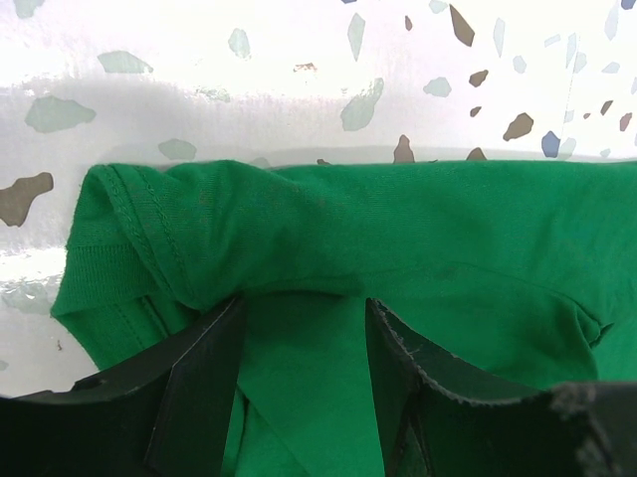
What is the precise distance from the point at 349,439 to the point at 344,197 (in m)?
0.122

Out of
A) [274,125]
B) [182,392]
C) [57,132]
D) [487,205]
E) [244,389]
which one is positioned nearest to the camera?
[182,392]

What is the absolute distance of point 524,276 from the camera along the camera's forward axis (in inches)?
7.95

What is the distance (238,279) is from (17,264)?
0.067m

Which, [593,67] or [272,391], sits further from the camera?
[593,67]

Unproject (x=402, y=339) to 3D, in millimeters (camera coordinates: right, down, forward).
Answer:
(20, 25, 100)

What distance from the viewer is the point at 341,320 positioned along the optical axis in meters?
0.168

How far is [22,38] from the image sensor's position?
10.5 centimetres

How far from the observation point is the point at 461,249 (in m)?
0.181

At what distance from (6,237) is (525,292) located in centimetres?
22.2

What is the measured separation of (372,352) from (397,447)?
42 millimetres

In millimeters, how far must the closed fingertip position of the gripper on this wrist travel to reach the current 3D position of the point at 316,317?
17

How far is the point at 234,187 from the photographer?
0.127 m

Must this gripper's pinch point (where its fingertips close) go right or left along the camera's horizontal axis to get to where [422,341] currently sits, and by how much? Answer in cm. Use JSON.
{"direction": "right", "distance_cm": 3.3}

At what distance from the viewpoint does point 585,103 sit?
198 millimetres

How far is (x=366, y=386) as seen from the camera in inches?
7.23

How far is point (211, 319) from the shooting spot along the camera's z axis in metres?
0.117

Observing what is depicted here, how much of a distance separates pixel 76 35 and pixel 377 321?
121 millimetres

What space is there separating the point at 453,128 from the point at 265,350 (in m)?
0.124

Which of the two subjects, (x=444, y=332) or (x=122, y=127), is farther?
(x=444, y=332)

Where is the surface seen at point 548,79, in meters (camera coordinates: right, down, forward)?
(0.107, -0.078, 0.183)

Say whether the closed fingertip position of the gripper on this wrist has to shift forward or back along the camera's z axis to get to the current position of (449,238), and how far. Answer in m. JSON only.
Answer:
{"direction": "forward", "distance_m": 0.027}

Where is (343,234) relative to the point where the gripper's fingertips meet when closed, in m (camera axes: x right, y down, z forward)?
(0.015, -0.027, 0.000)

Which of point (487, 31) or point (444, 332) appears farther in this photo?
point (444, 332)

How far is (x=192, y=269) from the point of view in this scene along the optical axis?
126 millimetres

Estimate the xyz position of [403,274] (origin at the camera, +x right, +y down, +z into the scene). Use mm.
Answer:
(34, 14, 169)

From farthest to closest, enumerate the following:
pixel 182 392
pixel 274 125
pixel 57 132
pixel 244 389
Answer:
pixel 244 389, pixel 274 125, pixel 57 132, pixel 182 392
